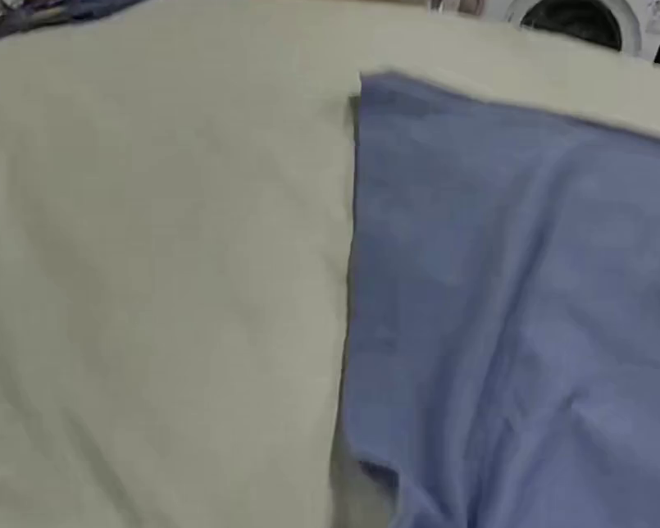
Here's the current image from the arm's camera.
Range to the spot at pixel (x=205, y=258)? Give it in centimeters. 24.3 centimeters
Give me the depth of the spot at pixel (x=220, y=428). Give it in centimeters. 17.3 centimeters
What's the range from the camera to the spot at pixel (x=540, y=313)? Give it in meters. 0.223 meters
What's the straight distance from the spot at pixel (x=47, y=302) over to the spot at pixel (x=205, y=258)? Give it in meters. 0.088 meters
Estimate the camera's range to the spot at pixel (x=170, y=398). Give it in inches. 7.2 inches
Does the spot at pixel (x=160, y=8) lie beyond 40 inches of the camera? No
